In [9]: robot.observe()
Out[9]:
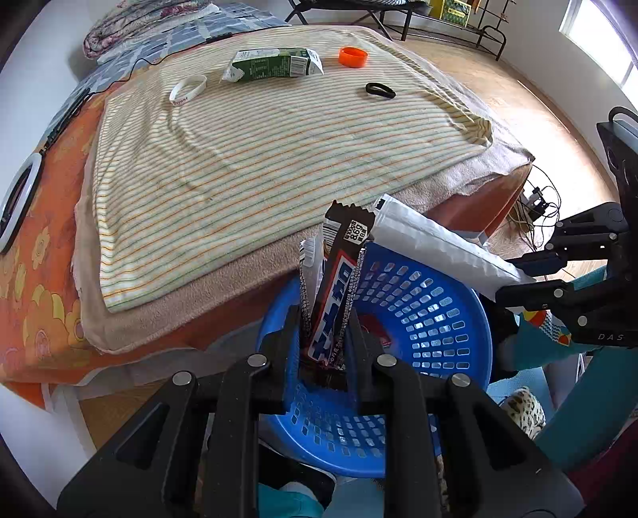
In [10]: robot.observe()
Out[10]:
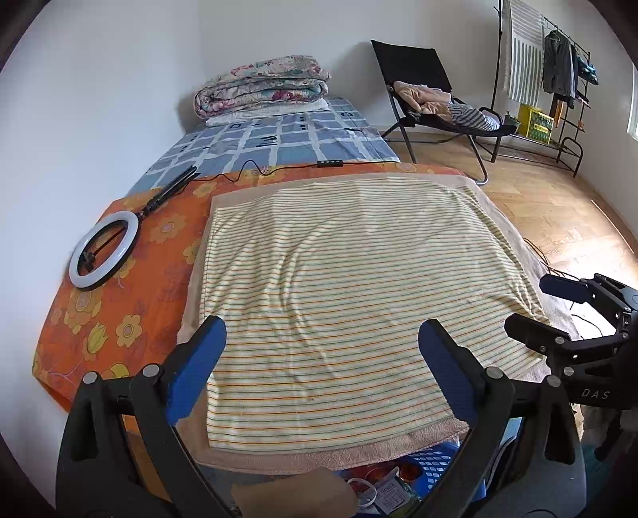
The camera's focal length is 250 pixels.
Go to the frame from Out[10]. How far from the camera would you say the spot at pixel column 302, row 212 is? ~0.46 m
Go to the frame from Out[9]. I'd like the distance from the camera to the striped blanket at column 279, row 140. ~0.23 m
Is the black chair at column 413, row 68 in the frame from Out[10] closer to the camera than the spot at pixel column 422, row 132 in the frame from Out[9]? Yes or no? No
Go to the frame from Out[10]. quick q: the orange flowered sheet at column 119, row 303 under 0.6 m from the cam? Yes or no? Yes
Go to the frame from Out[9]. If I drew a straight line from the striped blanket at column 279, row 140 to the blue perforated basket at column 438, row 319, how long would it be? ~0.30 m
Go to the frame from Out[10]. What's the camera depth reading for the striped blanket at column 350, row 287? ~0.35 m
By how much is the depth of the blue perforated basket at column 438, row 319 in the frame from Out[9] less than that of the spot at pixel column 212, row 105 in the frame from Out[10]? 0.75 m
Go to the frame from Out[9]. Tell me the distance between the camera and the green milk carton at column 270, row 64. ~0.26 m
